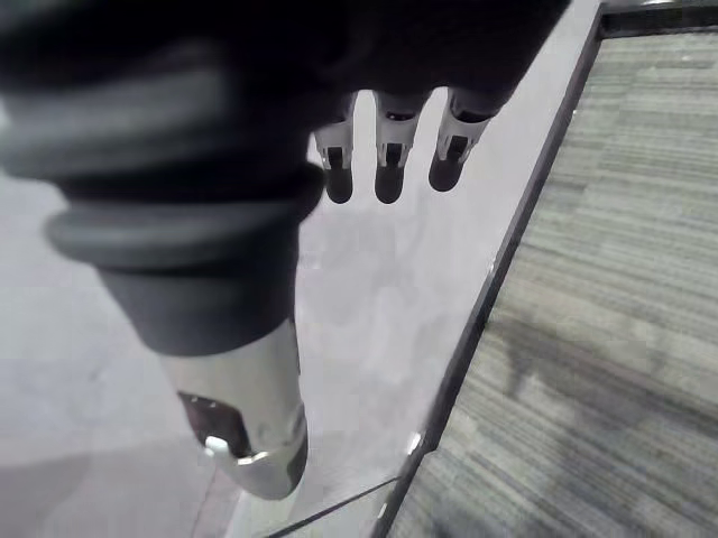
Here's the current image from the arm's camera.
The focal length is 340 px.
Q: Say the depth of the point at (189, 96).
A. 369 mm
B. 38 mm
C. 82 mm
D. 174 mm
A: B
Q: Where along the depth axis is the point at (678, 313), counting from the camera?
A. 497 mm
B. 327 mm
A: A
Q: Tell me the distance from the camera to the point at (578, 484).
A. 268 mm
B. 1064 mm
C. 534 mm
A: C
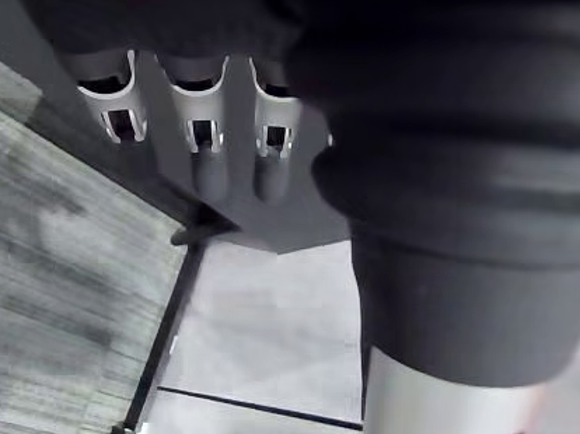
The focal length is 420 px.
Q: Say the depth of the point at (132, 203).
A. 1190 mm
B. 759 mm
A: B
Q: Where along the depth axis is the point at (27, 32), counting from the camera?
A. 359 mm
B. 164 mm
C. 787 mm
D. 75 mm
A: A
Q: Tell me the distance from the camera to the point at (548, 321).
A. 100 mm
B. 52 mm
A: B
